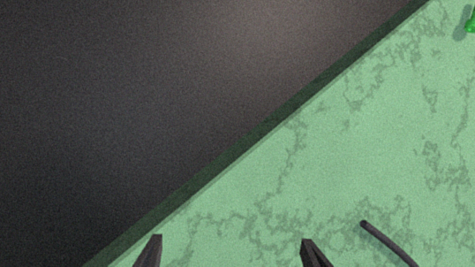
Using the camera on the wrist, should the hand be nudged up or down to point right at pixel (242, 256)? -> down
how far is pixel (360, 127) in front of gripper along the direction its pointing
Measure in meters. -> 0.127
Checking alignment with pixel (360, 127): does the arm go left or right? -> right
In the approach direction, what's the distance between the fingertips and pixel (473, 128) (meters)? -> 0.165
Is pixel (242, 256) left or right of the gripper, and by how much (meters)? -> right by 0.013
